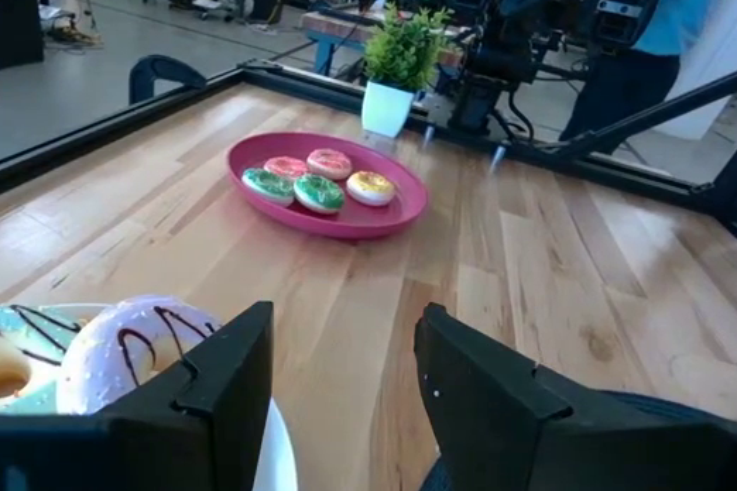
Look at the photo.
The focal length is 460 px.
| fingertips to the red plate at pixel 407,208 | 14.1in. |
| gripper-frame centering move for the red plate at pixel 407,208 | 3.3in to the right / 2.4in down. |
